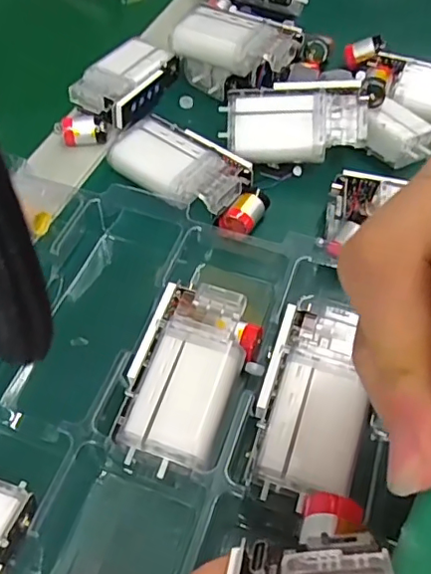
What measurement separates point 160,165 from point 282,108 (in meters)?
0.077

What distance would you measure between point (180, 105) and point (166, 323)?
0.197 metres

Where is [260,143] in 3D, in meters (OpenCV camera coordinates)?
(0.026, -0.083, 0.322)

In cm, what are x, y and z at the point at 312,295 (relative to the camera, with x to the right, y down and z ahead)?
(4.9, 0.4, 28.0)

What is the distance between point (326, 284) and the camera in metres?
0.281

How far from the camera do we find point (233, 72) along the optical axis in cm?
35.9

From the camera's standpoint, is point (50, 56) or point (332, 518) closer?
point (332, 518)

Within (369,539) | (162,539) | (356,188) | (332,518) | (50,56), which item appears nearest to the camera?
(369,539)

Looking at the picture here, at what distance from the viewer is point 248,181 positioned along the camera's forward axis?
1.025ft

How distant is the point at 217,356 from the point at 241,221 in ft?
0.296

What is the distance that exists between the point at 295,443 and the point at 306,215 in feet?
0.491

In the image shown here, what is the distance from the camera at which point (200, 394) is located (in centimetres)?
22.9

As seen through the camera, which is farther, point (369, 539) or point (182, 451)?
point (182, 451)

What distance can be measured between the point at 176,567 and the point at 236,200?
0.606 feet

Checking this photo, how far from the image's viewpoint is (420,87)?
1.164 feet

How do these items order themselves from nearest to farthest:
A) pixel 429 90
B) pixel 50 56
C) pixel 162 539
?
pixel 162 539 → pixel 429 90 → pixel 50 56

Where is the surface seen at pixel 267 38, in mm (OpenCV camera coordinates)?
(32, -157, 350)

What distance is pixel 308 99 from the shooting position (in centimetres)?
31.6

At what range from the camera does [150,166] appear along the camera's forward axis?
31.8 centimetres

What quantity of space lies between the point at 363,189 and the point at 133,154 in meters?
0.132

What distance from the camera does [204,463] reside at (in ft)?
0.714

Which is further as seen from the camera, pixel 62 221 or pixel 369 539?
pixel 62 221

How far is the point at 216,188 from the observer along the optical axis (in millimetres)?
303
